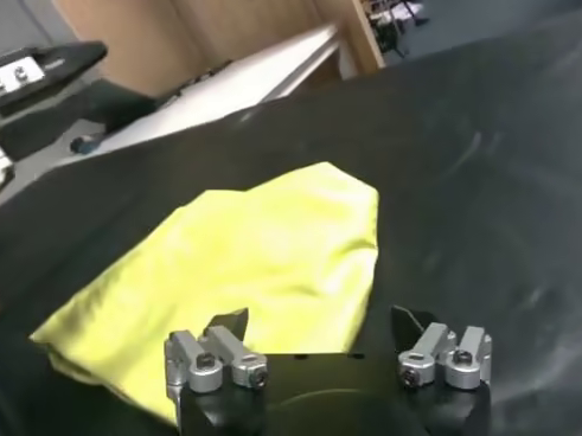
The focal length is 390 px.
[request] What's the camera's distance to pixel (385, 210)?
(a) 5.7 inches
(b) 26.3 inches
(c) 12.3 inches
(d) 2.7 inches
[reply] (c) 12.3 inches
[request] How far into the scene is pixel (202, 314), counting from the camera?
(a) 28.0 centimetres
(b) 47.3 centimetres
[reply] (a) 28.0 centimetres
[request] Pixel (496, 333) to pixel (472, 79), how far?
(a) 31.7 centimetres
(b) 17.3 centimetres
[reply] (a) 31.7 centimetres
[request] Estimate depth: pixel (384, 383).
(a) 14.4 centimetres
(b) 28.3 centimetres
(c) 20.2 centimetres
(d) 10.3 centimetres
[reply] (a) 14.4 centimetres
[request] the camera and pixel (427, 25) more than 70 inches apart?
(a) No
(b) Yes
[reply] (b) Yes
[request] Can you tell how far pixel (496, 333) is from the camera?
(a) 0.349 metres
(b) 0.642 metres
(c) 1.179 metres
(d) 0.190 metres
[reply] (d) 0.190 metres
